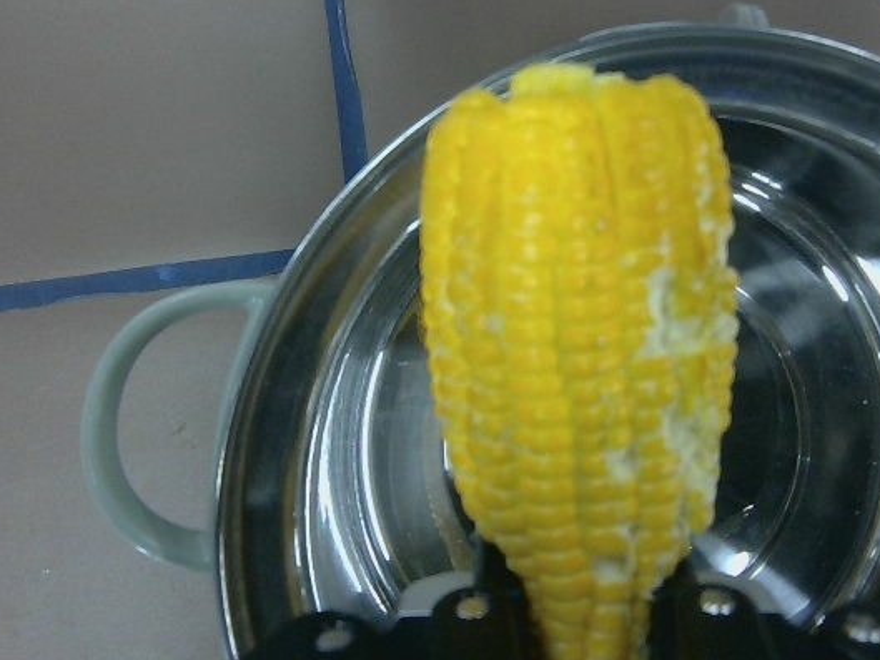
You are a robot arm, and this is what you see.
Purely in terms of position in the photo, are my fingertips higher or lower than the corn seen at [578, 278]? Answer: lower
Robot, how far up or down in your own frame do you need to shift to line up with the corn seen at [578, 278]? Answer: up 5.9 cm
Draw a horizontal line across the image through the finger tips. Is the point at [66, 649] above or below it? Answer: below
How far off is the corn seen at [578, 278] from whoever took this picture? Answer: 12.2 cm
